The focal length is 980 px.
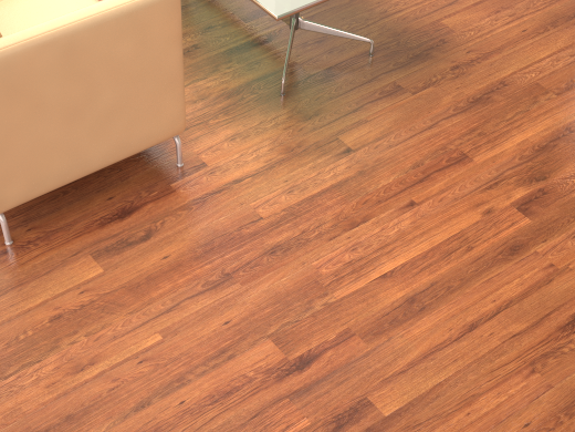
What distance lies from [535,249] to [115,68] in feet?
5.64

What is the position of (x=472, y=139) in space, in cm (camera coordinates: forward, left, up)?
(430, -79, 32)

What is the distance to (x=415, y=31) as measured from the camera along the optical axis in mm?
4866

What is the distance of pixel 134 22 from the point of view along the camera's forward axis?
3.52m

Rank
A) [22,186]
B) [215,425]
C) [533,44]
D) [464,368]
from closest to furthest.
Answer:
[215,425]
[464,368]
[22,186]
[533,44]

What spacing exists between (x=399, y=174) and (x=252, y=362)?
1.17 m

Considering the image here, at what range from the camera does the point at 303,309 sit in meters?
3.55

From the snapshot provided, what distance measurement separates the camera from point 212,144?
4.20 metres

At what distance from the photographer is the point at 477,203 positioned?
4.01 m

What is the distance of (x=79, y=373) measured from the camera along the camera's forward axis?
329cm

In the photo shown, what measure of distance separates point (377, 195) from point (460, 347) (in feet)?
2.69

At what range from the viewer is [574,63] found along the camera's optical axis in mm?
4731

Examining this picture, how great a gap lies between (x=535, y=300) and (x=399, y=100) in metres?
1.25

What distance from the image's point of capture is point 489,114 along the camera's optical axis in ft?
14.5

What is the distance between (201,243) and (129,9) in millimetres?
878

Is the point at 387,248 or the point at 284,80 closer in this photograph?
the point at 387,248

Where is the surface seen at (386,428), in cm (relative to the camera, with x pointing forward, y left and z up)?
(318, -33, -70)

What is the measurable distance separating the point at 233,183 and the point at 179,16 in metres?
0.72

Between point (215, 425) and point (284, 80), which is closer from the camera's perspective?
point (215, 425)

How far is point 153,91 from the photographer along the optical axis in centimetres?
375

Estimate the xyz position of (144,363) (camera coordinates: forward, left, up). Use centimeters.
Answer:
(333, 50, -51)

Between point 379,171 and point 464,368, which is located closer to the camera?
point 464,368

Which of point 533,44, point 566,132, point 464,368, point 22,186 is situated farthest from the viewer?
point 533,44
